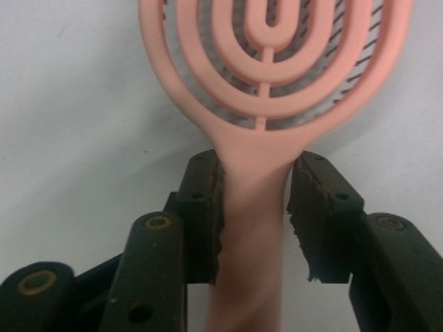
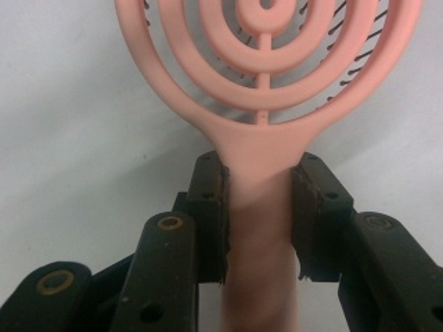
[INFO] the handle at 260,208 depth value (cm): 8.1
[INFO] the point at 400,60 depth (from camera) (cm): 12.0
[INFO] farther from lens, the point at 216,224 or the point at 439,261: point at 439,261
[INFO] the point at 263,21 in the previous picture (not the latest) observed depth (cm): 7.9
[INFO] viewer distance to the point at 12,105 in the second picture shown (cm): 13.8
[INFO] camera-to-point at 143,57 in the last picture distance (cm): 6.9
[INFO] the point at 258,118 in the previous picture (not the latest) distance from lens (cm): 8.0
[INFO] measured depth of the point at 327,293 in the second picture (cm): 12.0
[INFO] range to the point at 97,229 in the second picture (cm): 13.2
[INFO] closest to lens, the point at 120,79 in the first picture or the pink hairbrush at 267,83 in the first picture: pink hairbrush at 267,83 in the first picture
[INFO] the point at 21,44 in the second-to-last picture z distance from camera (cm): 12.6
